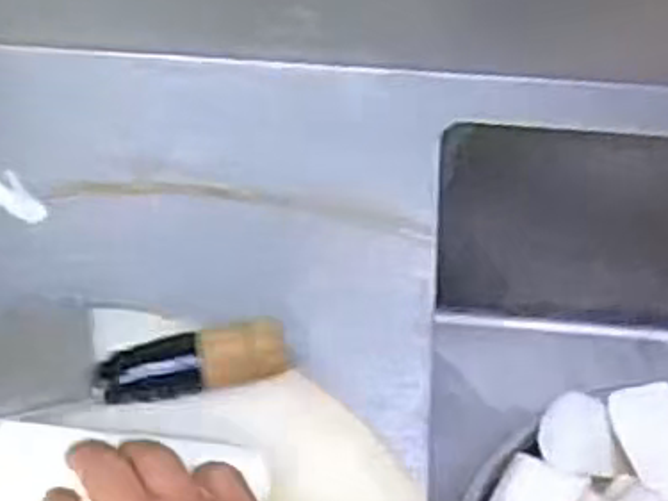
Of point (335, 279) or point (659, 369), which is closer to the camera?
point (335, 279)

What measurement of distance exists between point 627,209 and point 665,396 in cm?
20.8

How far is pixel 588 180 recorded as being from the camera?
923mm

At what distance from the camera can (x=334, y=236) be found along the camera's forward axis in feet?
2.189

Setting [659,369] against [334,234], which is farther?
[659,369]

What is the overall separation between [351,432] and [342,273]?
143 millimetres

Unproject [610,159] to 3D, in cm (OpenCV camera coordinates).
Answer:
(22.7, -7.3, 92.4)

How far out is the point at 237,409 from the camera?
532mm

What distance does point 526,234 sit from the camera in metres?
0.922

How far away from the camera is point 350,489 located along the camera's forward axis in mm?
529

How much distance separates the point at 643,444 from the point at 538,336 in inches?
7.85

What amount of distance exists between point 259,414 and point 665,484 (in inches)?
13.45

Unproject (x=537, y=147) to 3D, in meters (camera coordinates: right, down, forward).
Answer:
(0.164, -0.083, 0.906)

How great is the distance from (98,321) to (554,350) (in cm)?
49.7

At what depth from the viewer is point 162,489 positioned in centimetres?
45.2

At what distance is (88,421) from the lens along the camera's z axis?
1.752 ft

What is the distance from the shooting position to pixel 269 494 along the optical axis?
524mm

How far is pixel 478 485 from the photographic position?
751mm

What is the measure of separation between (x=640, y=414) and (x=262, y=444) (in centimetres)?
35.0

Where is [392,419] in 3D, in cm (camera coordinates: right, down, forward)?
(3.3, 9.6, 61.1)
